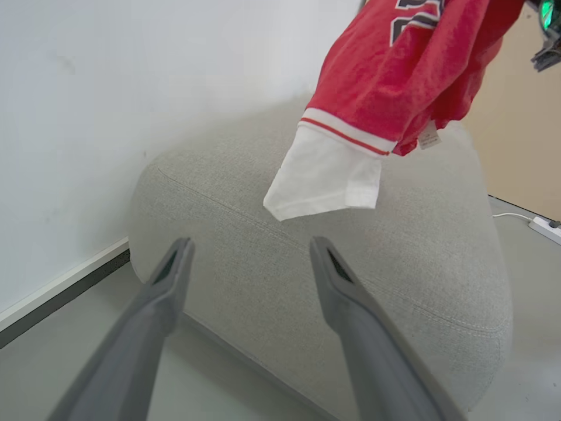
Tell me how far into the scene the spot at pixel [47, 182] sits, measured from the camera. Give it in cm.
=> The depth is 40.1cm.
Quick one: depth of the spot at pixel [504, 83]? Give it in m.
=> It's 1.301m away.
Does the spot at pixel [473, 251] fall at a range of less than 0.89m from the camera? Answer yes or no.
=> Yes.
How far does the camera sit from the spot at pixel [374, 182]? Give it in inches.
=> It's about 9.5in away.
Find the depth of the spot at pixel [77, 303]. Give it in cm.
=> Maybe 53.2cm.
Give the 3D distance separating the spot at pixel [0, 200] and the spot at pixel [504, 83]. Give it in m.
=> Around 1.727m.
